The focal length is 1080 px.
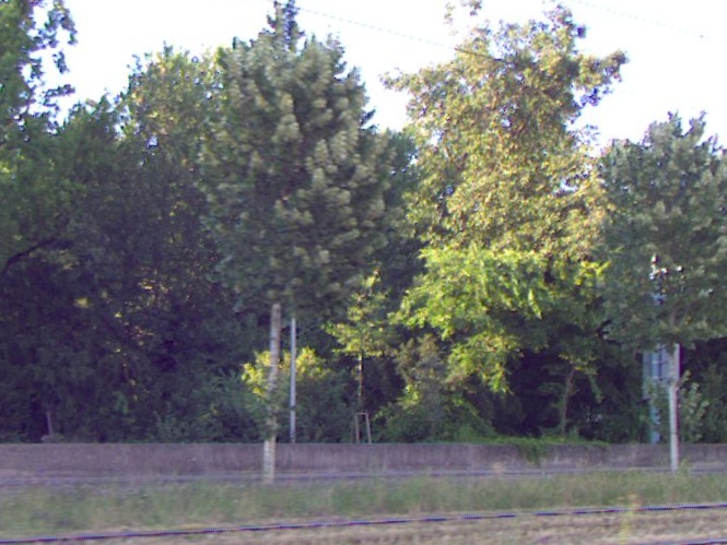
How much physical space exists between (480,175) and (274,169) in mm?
27835

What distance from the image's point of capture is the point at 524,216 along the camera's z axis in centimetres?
4315

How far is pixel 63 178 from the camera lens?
1020 inches

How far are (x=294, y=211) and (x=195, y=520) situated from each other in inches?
215

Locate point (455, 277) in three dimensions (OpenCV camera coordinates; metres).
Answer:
(3.01, 0.22, 38.57)

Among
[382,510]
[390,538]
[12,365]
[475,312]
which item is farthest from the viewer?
[475,312]

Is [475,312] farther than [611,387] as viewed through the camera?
No

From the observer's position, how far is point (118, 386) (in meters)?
28.0

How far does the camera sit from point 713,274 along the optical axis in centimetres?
2336

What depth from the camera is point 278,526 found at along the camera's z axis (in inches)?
436

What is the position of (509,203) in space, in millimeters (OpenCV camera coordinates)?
(5881, -2689, 47943)

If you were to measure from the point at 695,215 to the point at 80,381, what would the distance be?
1512 cm

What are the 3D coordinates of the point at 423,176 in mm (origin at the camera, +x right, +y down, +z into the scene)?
(2315, -3815, 47537)

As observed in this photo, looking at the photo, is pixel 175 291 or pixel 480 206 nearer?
pixel 175 291

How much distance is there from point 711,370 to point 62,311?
88.0 feet

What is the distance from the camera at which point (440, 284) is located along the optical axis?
37.6m

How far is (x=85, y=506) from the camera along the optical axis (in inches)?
459

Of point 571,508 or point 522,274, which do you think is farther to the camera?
point 522,274

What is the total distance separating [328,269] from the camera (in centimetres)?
1685

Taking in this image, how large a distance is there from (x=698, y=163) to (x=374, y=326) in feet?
43.8

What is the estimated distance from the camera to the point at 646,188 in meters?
23.9

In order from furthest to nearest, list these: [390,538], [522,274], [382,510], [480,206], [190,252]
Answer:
[480,206] > [522,274] > [190,252] > [382,510] > [390,538]

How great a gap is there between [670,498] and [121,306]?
639 inches
